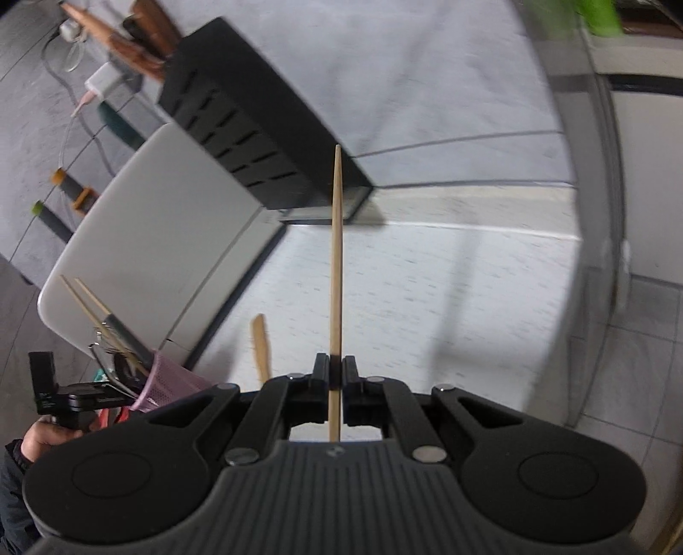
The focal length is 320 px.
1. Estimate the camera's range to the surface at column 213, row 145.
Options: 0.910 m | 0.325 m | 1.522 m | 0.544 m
0.325 m
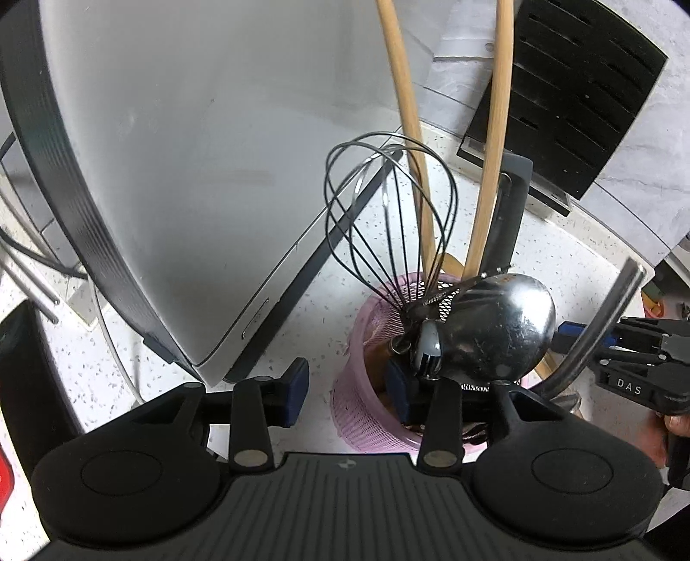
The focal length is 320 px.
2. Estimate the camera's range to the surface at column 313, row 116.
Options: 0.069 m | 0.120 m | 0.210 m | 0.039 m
0.120 m
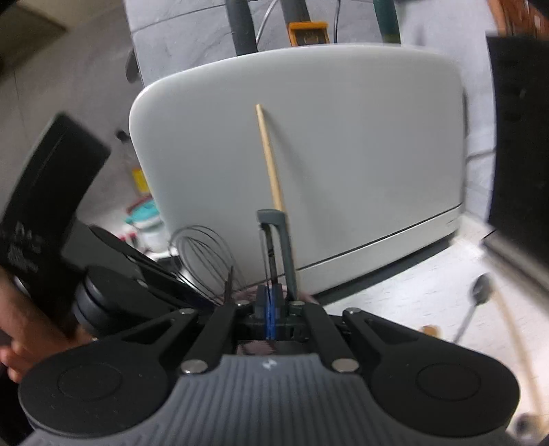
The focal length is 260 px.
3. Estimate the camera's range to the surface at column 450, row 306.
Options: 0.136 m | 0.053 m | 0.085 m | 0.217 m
0.217 m
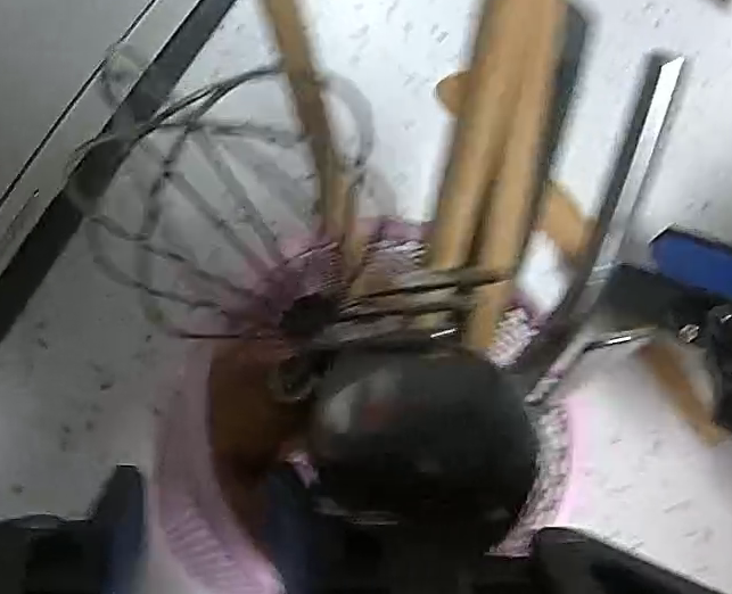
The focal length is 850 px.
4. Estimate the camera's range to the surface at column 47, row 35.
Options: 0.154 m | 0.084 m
0.154 m
